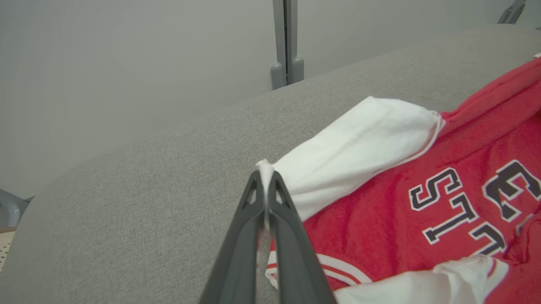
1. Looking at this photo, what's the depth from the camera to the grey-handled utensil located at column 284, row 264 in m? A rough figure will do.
Not in this picture.
